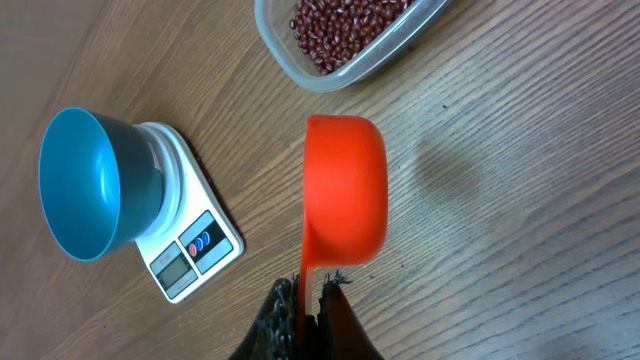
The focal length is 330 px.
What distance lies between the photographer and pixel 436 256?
27.2 cm

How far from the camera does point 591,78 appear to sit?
21.8 centimetres

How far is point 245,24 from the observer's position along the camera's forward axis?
13.99 inches

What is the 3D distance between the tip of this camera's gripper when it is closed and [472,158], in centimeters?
20.8

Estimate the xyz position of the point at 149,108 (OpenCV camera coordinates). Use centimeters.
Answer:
(-22.9, -9.5, 44.1)

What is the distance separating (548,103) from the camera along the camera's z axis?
23.0 centimetres

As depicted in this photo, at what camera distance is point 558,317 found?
23.4 cm

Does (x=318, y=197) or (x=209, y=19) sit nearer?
(x=318, y=197)

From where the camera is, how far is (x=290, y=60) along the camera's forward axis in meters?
0.251

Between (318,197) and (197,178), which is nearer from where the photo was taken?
(318,197)

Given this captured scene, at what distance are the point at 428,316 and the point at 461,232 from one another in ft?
0.261

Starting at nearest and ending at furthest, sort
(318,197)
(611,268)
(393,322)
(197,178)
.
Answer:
(318,197) → (611,268) → (393,322) → (197,178)

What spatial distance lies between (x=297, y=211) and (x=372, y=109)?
127mm

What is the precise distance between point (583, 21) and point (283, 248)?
0.311 metres

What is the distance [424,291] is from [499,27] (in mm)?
219

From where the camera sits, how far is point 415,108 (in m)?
0.274

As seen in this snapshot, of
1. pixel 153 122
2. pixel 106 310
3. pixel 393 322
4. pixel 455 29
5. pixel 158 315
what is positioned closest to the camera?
pixel 455 29

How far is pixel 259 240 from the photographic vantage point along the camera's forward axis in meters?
0.362

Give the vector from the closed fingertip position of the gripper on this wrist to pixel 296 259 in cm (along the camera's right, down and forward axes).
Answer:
(-2.2, 5.0, 24.5)

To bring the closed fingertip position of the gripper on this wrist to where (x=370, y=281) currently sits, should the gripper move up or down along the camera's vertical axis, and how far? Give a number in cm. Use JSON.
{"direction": "down", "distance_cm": 6.1}

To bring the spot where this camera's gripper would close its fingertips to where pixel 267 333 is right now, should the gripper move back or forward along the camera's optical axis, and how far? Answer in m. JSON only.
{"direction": "back", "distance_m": 0.033}

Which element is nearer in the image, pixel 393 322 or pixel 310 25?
pixel 310 25

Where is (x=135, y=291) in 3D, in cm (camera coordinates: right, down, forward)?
(-27.1, 16.8, 48.0)

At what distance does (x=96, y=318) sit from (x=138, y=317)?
121mm

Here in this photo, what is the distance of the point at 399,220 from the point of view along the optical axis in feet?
0.938

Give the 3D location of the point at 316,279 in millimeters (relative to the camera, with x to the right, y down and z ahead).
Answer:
(-1, 103, 330)

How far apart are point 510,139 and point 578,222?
0.073m
